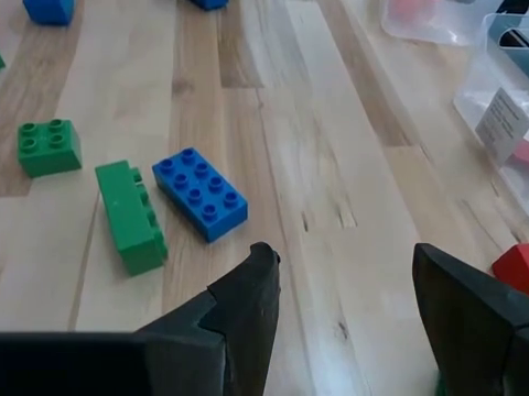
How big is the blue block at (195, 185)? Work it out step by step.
Physical size ≈ 6.8 cm
Edges: (170, 156), (233, 228)
Size in the image = sqrt((233 - 170)^2 + (228 - 156)^2) = 96 px
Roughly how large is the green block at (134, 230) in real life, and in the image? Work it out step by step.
Physical size ≈ 7.0 cm
Edges: (113, 163), (148, 270)
Size in the image = sqrt((148 - 113)^2 + (270 - 163)^2) = 113 px
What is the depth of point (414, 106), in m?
0.36
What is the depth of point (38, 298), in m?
0.20
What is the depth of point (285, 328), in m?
0.21
